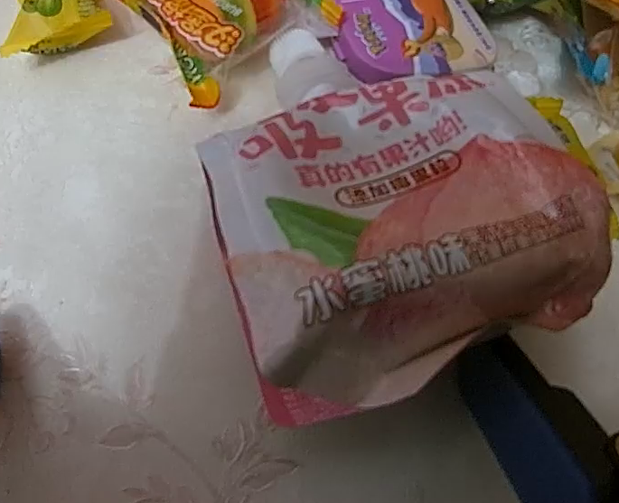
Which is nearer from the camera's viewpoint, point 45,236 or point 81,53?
point 45,236

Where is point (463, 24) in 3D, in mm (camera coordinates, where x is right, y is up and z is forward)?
(48, 65, 150)

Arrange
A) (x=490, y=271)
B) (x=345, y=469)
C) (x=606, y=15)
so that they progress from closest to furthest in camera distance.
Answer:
(x=490, y=271) < (x=345, y=469) < (x=606, y=15)

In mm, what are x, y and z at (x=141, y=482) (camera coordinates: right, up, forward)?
(-32, -48, 101)

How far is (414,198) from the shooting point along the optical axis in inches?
3.68

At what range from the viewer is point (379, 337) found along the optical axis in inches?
3.27

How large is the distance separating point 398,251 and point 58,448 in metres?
0.08

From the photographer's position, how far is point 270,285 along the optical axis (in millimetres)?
83

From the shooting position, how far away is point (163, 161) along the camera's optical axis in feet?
0.44

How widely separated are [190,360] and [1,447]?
46mm

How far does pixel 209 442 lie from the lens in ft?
0.35

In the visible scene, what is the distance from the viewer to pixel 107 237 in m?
0.12

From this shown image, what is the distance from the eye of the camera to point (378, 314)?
0.08 m

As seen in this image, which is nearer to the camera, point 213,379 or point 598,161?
point 213,379

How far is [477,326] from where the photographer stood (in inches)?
3.46

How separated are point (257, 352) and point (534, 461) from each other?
52 mm

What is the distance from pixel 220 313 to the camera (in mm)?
120

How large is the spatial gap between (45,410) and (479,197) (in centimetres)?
9.5

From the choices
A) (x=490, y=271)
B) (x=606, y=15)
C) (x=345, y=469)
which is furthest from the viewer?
(x=606, y=15)

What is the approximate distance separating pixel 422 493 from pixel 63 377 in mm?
80

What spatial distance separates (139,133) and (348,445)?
0.304 feet

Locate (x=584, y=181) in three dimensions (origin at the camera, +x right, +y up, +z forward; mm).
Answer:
(51, 11, 93)
